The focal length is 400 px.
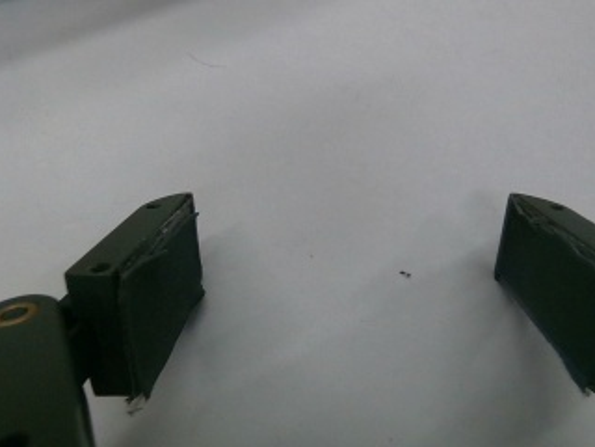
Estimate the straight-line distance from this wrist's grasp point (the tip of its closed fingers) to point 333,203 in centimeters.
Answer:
1.4

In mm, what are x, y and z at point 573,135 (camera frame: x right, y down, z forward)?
(86, -28, 120)

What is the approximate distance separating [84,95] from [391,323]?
4.63 inches

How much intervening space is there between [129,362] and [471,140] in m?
0.11

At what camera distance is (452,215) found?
0.11 meters

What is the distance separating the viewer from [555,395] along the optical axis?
0.09 meters

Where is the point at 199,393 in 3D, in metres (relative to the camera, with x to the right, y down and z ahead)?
(-0.022, 0.038, 0.092)

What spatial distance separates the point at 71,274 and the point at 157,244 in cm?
1.5

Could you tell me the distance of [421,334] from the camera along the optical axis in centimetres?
9.5

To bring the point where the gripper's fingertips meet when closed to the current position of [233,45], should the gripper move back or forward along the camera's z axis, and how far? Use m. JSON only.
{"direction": "forward", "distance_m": 0.030}

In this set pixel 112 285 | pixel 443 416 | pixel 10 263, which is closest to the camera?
pixel 112 285

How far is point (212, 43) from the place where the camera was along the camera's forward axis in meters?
0.14

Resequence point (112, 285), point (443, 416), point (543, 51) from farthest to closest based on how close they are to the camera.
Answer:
1. point (543, 51)
2. point (443, 416)
3. point (112, 285)

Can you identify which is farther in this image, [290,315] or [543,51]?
[543,51]

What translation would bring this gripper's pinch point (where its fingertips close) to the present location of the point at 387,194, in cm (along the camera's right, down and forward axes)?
(0.8, -1.5, 0.1)

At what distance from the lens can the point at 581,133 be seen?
0.393ft

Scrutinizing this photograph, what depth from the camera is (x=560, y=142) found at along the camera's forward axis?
11.9cm

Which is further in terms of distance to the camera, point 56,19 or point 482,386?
point 56,19

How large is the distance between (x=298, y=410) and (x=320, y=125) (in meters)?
0.08

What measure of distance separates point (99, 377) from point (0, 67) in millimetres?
124

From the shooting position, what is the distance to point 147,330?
0.234 feet

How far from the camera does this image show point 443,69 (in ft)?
0.44

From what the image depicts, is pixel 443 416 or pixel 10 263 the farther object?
pixel 10 263

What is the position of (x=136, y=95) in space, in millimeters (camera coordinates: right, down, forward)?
(-51, -41, 132)

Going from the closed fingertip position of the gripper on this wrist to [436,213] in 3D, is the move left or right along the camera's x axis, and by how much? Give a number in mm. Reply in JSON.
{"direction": "right", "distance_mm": 21}

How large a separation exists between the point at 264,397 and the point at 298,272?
0.03m

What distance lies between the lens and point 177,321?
8.3 centimetres
